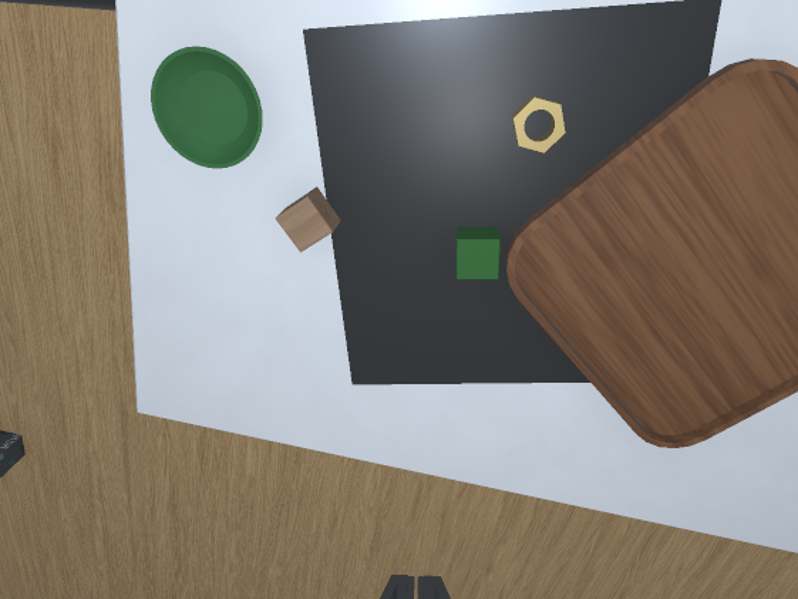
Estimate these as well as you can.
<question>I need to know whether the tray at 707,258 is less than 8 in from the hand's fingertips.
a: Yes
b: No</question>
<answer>b: No</answer>
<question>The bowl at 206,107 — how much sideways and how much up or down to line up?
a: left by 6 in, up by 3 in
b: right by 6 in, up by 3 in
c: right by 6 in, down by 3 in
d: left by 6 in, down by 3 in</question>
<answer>a: left by 6 in, up by 3 in</answer>
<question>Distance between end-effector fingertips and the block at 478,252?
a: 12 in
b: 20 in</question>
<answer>a: 12 in</answer>
